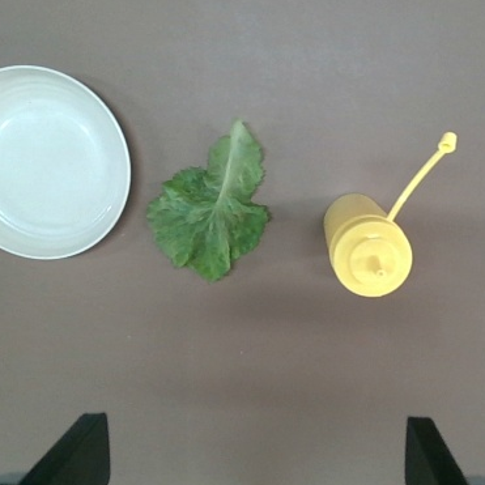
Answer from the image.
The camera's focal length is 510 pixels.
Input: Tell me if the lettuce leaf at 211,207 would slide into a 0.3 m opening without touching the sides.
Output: yes
